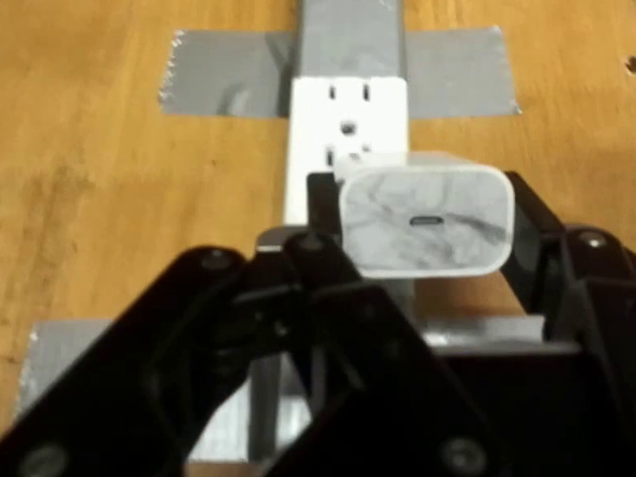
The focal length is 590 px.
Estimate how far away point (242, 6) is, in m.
0.30
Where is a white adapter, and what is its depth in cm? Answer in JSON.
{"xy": [427, 254], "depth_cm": 14.9}
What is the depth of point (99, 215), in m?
0.24
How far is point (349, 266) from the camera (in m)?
0.11
